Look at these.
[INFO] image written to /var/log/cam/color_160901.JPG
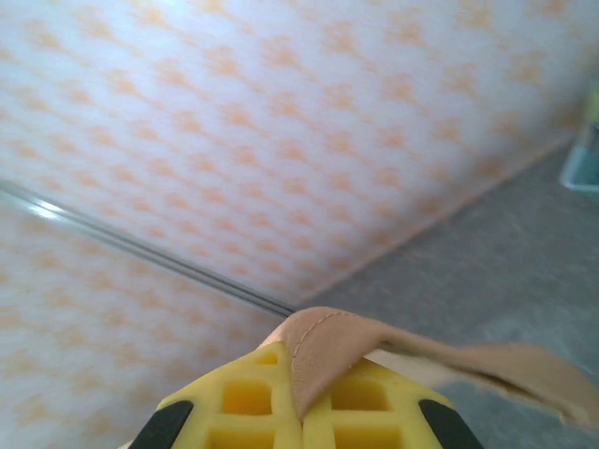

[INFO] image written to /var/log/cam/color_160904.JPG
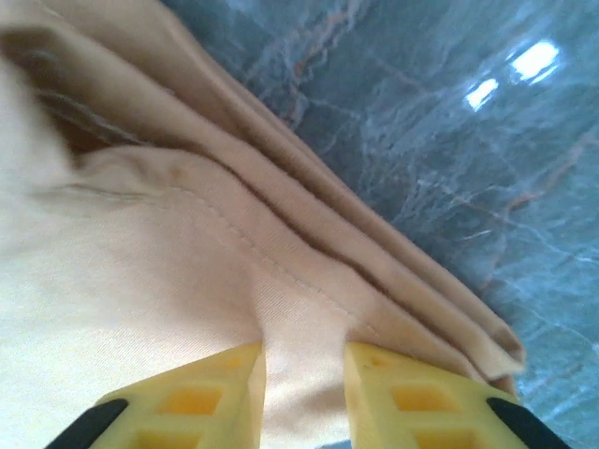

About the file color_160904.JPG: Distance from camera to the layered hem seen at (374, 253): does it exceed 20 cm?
No.
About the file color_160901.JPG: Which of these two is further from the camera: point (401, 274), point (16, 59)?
Point (401, 274).
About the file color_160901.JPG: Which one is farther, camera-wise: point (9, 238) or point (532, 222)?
Point (9, 238).
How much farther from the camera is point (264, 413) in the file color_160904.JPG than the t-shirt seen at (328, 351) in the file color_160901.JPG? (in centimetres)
2.5 cm.
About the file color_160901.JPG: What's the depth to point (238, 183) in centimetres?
Roughly 77.4 cm.
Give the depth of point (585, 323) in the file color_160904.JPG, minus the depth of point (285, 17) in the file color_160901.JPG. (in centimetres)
-43.3 cm.
